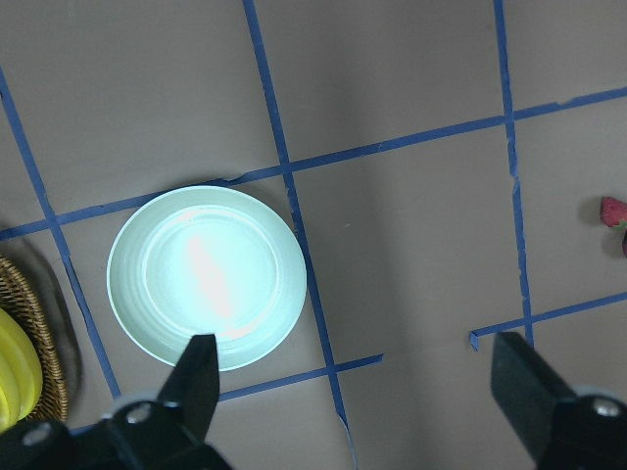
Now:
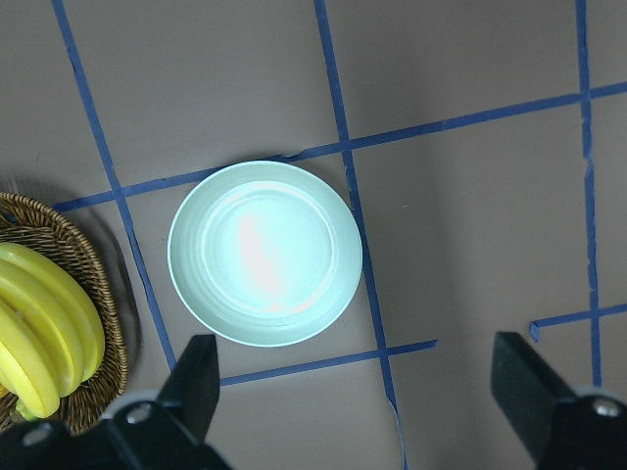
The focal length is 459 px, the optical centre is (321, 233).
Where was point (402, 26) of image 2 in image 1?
[336, 53]
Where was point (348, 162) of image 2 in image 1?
[289, 184]
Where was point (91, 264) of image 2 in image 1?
[25, 297]
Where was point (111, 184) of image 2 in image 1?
[44, 212]
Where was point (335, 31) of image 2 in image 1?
[271, 58]
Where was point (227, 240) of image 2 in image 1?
[170, 265]
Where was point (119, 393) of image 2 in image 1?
hidden
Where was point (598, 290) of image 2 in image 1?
[529, 298]
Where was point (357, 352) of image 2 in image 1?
[305, 371]
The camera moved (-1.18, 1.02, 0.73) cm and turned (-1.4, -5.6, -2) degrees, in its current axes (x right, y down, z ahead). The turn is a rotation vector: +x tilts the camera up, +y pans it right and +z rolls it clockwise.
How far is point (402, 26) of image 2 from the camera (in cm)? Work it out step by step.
Match in image 1: (336, 53)
Lens distortion: small
With the camera's turn undone = (336, 53) rotated by (1.4, 5.6, 2) degrees = (388, 40)
Parallax in x = 388 - 402 = -14 px
Pixels from centre = 388 - 321 = 67 px
Depth = (focal length × move right - pixels from centre × move ahead) / parallax = (459 × (-1.18) - 67 × 0.73) / (-14) = (-541.62 - 48.91) / (-14) = -590.53 / (-14) = 42.2 cm
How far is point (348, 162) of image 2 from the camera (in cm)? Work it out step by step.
Match in image 1: (289, 184)
Lens distortion: small
With the camera's turn undone = (289, 184) rotated by (1.4, 5.6, 2) degrees = (336, 172)
Parallax in x = 336 - 348 = -12 px
Pixels from centre = 336 - 321 = 15 px
Depth = (focal length × move right - pixels from centre × move ahead) / parallax = (459 × (-1.18) - 15 × 0.73) / (-12) = (-541.62 - 10.95) / (-12) = -552.57 / (-12) = 46.0 cm
